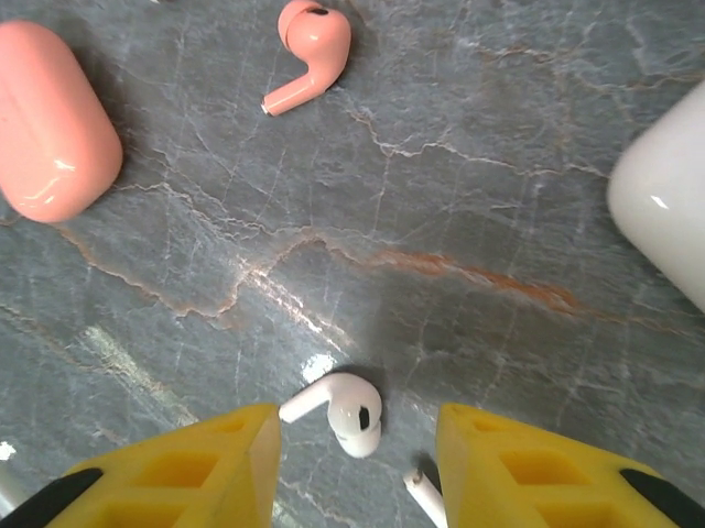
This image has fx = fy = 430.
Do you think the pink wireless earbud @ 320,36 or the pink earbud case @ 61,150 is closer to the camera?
pink wireless earbud
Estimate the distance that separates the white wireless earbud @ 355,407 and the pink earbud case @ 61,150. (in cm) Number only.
11.6
